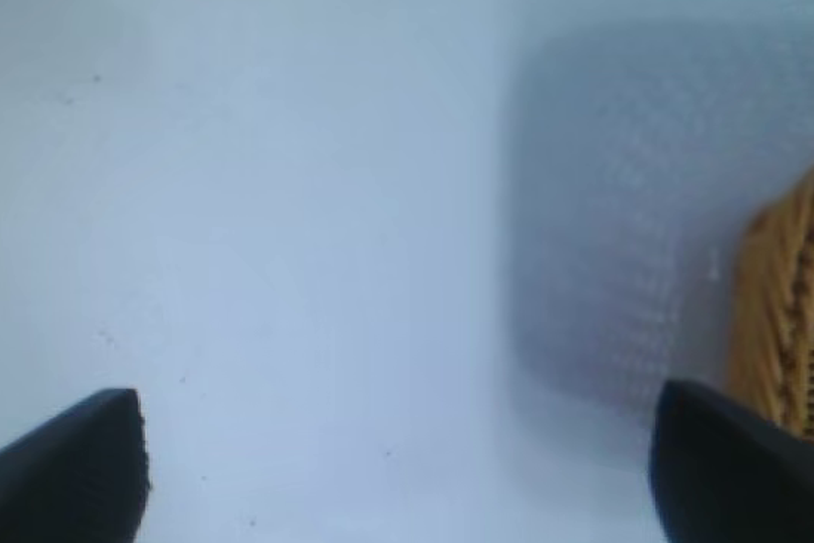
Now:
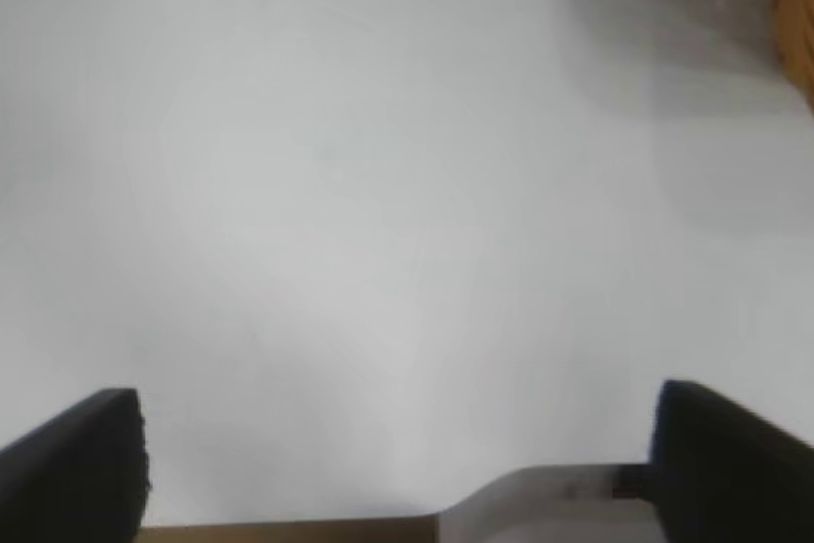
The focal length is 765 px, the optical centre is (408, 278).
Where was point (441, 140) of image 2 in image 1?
[377, 538]
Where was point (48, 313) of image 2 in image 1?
out of view
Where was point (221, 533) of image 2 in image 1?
out of view
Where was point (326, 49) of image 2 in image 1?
[259, 448]
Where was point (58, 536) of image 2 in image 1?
on the gripper
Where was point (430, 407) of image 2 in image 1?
out of view
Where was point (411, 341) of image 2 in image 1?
out of view
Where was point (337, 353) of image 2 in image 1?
out of view
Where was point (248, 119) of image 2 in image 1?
[172, 512]
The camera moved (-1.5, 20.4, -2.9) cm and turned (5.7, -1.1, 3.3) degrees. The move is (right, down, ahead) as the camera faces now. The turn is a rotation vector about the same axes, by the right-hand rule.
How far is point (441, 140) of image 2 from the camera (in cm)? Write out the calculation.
In image 1: (377, 538)
Lens distortion: small
Corrected for the turn = (377, 538) rotated by (-5.7, 1.1, -3.3) degrees = (409, 627)
Parallax in y = 627 - 140 = 487 px
Pixels from centre = 627 - 278 = 349 px
Depth = (focal length * move down - pixels from centre * move ahead) / parallax = (765 * 20.4 - 349 * (-2.9)) / 487 = (15606 - (-1012.1)) / 487 = 16618.1 / 487 = 34.1 cm
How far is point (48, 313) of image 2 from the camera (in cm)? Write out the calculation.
In image 1: out of view, so can't triangulate
Depth by eye ≈ 34.8 cm
